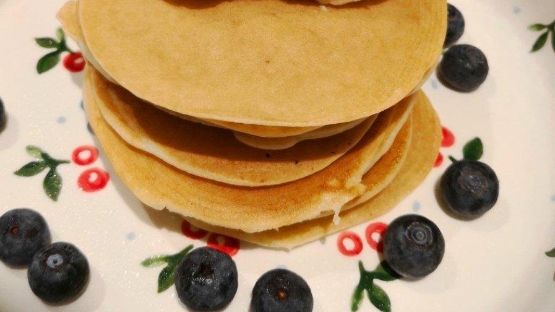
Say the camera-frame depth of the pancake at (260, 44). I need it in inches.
Estimated at 8.4 in.
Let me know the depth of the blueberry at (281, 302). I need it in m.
It's about 0.193 m away.
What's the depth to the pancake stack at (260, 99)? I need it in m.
Roughly 0.202 m.
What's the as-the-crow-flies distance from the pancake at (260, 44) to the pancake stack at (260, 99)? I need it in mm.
roughly 18 mm
